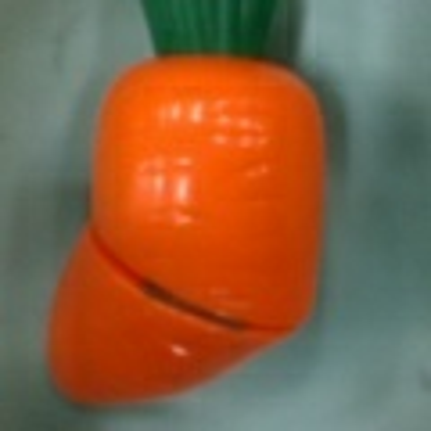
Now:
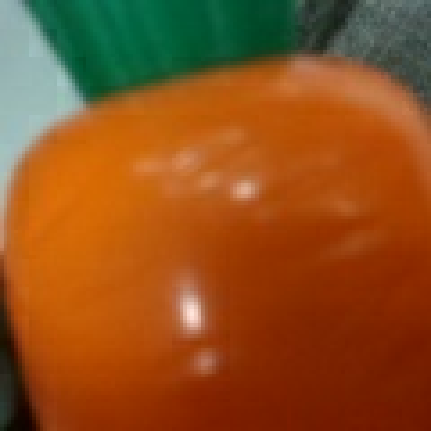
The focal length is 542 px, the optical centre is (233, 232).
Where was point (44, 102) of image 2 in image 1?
out of view
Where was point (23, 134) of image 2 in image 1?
out of view
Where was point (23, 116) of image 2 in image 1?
out of view
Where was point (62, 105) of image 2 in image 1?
out of view
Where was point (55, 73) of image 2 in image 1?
out of view
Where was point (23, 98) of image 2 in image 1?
out of view
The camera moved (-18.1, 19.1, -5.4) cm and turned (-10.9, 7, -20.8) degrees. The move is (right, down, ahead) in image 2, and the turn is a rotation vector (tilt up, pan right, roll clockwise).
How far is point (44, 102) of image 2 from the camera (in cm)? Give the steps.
Match in image 1: out of view, so can't triangulate
Depth ≈ 26.6 cm
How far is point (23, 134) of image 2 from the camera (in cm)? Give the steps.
Match in image 1: out of view, so can't triangulate
Depth ≈ 27.3 cm
